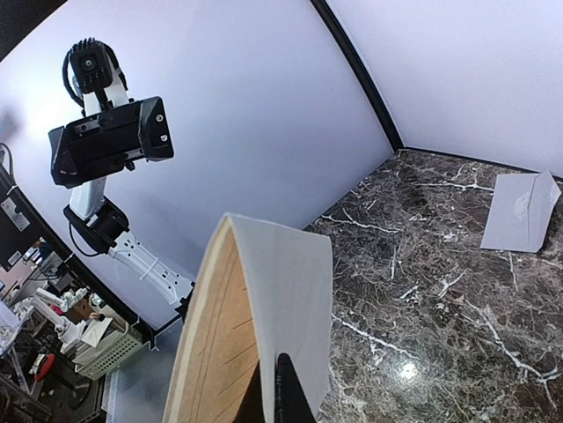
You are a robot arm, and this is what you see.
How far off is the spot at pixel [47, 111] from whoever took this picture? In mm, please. Approximately 604 millimetres.
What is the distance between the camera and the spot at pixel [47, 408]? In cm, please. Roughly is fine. About 207 centimetres.
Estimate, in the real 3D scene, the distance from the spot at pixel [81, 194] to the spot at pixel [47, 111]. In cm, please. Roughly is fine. That's roughly 35 centimetres.
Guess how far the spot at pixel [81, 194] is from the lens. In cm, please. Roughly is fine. It's 48 centimetres away.
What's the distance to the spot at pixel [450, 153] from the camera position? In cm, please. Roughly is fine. 74 centimetres from the camera.
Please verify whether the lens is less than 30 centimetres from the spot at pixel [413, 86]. No.
